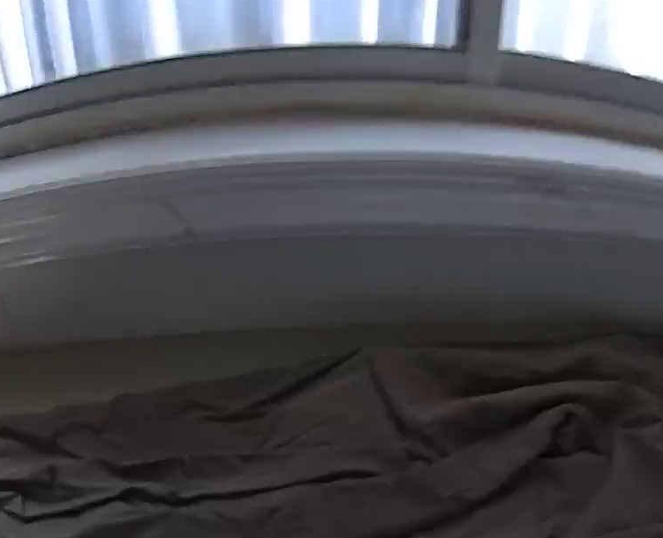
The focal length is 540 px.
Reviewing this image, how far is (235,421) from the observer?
18.18 inches

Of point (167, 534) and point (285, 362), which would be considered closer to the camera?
point (167, 534)

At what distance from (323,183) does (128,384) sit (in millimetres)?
272

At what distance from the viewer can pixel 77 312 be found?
0.531m

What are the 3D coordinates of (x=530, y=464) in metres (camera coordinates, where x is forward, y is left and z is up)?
(0.387, -0.159, -0.150)

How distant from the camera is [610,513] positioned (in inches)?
13.79

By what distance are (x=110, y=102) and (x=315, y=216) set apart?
0.247 m

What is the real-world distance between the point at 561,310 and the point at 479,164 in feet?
0.715

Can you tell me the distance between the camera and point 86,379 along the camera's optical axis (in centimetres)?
51.0

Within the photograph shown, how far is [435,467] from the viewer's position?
387 mm

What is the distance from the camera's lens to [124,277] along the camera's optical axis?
511mm

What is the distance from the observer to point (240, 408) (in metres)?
0.468

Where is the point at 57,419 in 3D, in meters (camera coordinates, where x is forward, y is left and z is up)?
(0.460, 0.267, -0.133)

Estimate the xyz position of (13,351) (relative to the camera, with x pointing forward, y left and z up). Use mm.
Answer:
(548, 372, -77)

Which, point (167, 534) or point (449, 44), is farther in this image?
point (449, 44)

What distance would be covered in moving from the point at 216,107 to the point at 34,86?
0.666 ft

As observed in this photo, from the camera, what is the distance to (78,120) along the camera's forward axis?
0.500m

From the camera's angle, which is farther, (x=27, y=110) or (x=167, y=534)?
(x=27, y=110)

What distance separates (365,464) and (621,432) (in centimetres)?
22.3

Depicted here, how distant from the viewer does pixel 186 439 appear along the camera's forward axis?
1.462ft

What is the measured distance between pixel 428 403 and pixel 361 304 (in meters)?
0.150
